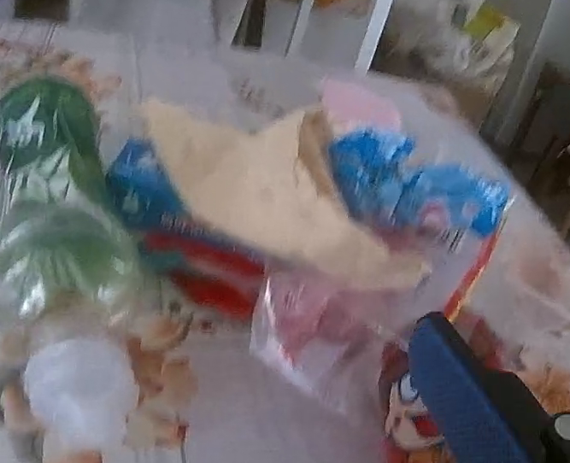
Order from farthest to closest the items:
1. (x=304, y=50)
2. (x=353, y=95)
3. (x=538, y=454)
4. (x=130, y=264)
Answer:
(x=304, y=50) > (x=353, y=95) > (x=130, y=264) > (x=538, y=454)

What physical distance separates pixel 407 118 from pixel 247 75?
0.191 metres

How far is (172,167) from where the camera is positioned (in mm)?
291

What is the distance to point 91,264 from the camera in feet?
0.640

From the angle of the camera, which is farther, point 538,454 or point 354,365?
point 354,365

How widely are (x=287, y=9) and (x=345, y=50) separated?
251 millimetres

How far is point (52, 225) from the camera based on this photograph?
194 millimetres

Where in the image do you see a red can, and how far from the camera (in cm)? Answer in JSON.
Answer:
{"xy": [413, 446], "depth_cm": 19.0}

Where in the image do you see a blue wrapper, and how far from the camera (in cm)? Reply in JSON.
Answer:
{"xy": [421, 181], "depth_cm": 26.2}

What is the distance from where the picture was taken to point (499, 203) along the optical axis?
0.255 m

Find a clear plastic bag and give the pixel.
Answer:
[310, 335]

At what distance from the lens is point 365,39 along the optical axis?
933 mm

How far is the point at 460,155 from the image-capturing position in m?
0.552

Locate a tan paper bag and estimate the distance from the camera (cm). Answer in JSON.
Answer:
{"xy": [267, 190], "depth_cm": 22.6}

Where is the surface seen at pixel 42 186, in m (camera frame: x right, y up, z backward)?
(-0.107, 0.019, -0.214)

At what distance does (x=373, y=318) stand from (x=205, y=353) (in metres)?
0.087

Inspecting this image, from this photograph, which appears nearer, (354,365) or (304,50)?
(354,365)

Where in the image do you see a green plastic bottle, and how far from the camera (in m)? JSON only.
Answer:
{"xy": [54, 232], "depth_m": 0.192}

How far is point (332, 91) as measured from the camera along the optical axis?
0.515 meters

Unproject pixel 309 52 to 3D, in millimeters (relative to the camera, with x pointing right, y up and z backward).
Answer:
(95, 605, -1720)

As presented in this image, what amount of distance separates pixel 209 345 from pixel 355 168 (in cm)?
11.4

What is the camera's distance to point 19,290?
0.181 m
